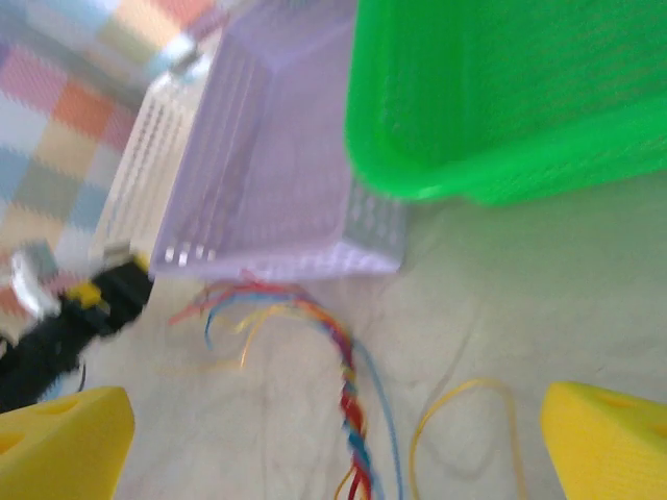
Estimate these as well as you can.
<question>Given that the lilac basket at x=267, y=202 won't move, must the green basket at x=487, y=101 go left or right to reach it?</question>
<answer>left</answer>
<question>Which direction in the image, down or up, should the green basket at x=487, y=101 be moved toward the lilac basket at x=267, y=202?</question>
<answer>down</answer>
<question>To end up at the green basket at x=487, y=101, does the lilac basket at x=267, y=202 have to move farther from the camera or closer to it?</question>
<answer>closer</answer>
